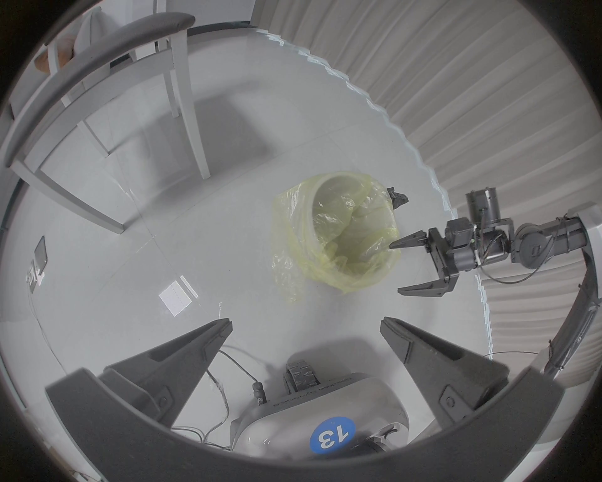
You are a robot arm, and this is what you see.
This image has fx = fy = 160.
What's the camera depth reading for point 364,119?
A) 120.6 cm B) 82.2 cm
B
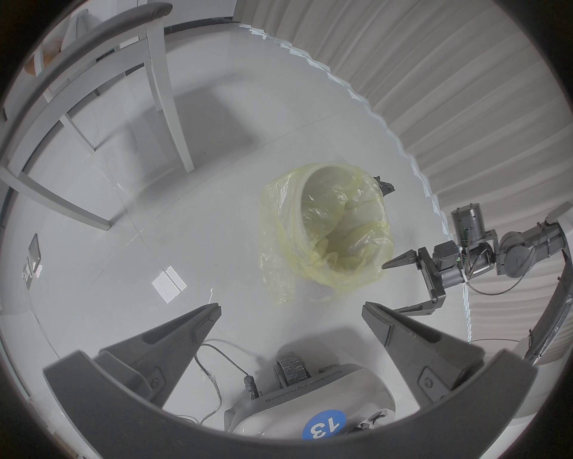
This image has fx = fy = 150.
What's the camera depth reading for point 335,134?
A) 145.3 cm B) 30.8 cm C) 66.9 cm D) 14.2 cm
C
